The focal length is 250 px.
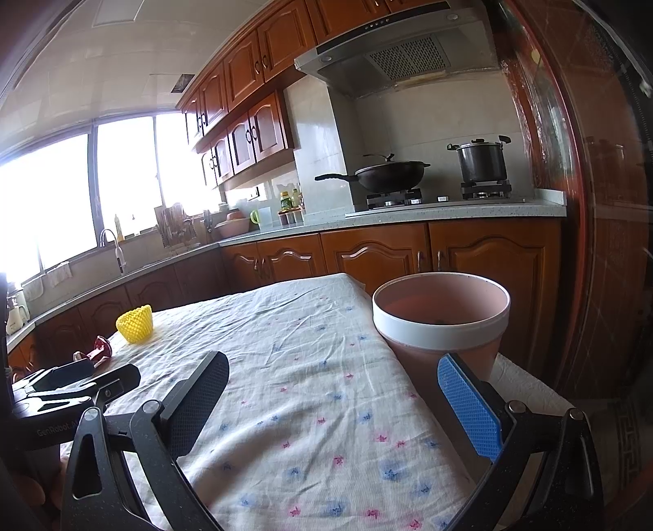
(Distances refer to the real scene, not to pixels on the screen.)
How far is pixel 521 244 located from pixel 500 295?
44.8cm

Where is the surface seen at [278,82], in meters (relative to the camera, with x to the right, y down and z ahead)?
(-0.311, -1.164, 1.122)

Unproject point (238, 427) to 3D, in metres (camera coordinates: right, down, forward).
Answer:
(-0.087, 0.137, 0.195)

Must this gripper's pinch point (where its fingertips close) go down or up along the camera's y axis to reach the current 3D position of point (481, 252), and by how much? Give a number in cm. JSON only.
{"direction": "up", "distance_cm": 12.5}

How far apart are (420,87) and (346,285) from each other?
1250mm

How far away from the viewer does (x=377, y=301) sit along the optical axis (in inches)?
14.31

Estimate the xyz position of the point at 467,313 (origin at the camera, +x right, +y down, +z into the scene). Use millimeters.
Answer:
(238, 59, 393)

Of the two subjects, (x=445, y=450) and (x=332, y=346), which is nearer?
(x=445, y=450)

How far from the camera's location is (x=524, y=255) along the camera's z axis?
23.52 inches

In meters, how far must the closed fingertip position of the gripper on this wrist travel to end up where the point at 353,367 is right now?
0.14

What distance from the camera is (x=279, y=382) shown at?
258 mm

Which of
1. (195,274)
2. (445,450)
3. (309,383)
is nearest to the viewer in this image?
(445,450)

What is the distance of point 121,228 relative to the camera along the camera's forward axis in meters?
1.43

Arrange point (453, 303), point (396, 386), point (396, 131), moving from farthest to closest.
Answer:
point (396, 131)
point (453, 303)
point (396, 386)

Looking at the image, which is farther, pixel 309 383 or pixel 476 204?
pixel 476 204

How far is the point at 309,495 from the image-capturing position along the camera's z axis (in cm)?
12.3

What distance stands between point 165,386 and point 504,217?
878mm

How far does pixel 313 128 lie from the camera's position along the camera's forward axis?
122.2cm

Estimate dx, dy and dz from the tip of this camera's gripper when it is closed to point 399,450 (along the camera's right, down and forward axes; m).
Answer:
(0.047, 0.085, 0.016)

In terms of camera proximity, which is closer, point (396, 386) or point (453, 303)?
point (396, 386)

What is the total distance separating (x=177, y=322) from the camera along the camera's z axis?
51.3 centimetres

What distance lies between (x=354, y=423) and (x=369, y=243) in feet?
2.60

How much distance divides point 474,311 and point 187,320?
1.941 ft

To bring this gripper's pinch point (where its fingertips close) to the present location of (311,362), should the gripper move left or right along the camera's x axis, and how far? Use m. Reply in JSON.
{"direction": "left", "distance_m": 0.024}

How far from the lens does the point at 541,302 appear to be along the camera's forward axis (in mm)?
598

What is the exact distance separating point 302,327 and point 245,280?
1.24 m

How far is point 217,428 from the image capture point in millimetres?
194
